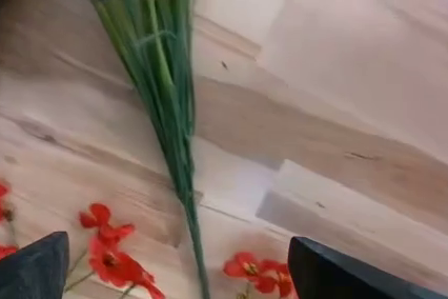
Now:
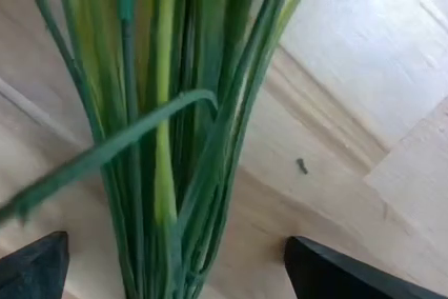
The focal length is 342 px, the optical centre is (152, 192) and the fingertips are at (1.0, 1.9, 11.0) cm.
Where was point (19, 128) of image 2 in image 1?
[95, 83]
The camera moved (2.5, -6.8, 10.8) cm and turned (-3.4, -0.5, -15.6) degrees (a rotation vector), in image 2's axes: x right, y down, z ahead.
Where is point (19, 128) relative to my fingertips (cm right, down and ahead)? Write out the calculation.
Same point in image 1: (95, 83)
Lens distortion: small
With the camera's turn undone = (95, 83) rotated by (3.4, 0.5, 15.6) degrees = (132, 49)
Parallax in x = 132 - 19 = 113 px
Pixels from centre = 132 - 152 = -20 px
Depth = (focal length · move right - pixels from centre · move ahead) / parallax = (342 · 2.5 - (-20) · 10.8) / 113 = (855 - (-216)) / 113 = 1071 / 113 = 9.5 cm
Right of the camera = (x - centre x) · depth / focal length = (19 - 152) · 9.5 / 342 = -3.7 cm
Down from the camera = (y - centre y) · depth / focal length = (128 - 192) · 9.5 / 342 = -1.8 cm
Offset = (right, down, depth) - fingertips = (-3.7, -1.8, 9.5) - (1.0, 1.9, 11.0) = (-4.7, -3.7, -1.5) cm
Between the fingers? no
